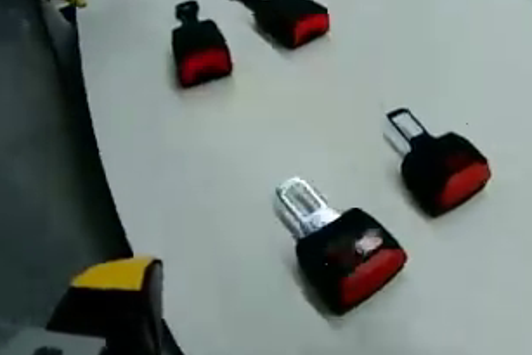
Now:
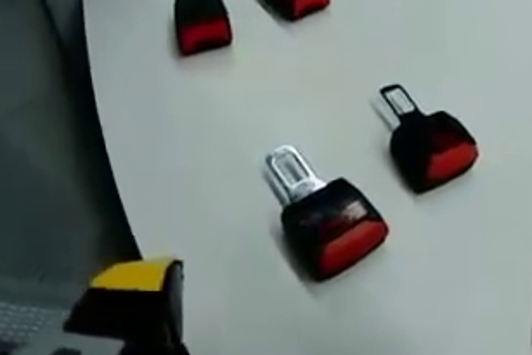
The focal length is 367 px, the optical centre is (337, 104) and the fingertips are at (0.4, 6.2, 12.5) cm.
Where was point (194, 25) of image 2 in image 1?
[193, 56]
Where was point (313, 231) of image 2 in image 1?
[330, 263]
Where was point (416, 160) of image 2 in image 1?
[429, 183]
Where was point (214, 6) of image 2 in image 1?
[212, 36]
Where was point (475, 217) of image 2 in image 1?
[491, 236]
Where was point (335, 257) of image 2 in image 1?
[354, 288]
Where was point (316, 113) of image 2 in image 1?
[323, 141]
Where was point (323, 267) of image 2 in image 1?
[342, 300]
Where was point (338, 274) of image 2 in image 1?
[358, 305]
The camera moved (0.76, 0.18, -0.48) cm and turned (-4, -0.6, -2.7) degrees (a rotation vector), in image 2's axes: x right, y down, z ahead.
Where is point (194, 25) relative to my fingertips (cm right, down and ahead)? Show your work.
Match in image 1: (193, 56)
Lens distortion: too large to triangulate
Depth ~ 29.7 cm
Right of the camera ~ -12.4 cm
Down from the camera ~ -6.9 cm
From the fingertips = (right, down, depth) - fingertips = (-12.4, -6.9, 29.7) - (0.4, 6.2, 12.5) = (-12.8, -13.1, 17.2) cm
Would the fingertips close on that exact spot? no
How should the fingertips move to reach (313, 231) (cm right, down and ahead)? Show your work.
Match in image 1: (330, 263)
Lens distortion: large, but it has little effect on this depth
Corrected for the turn = (330, 263) rotated by (4, 0.6, 2.7) degrees = (327, 233)
Shift in x = 327 - 313 = 14 px
Pixels from centre = 327 - 337 = -10 px
Depth = (focal length * move right - pixels from centre * move ahead) / shift = (367 * 0.76 - (-10) * (-0.48)) / 14 = (278.92 - 4.8) / 14 = 274.12 / 14 = 19.6 cm
Right of the camera ~ -1.4 cm
Down from the camera ~ 7.1 cm
From the fingertips = (right, down, depth) - fingertips = (-1.4, 7.1, 19.6) - (0.4, 6.2, 12.5) = (-1.8, 0.9, 7.1) cm
Would the fingertips close on that exact spot? no
